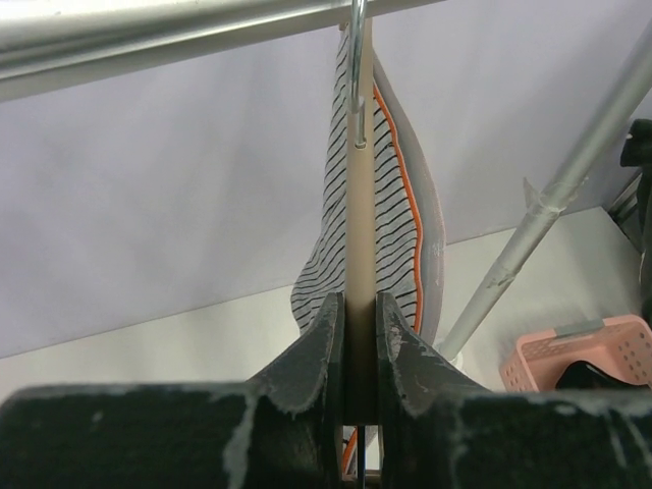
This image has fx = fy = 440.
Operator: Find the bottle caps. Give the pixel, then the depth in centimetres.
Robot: I don't see the bottle caps anywhere in the frame.
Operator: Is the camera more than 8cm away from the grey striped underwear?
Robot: yes
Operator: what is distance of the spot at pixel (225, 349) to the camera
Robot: 60.1cm from the camera.
